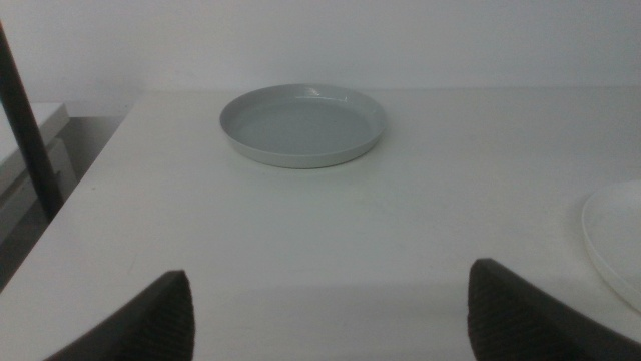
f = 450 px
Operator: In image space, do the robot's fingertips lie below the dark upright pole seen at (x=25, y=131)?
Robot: yes
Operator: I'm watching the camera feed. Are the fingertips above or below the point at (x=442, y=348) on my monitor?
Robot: above
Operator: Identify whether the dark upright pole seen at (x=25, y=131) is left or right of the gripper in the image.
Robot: left
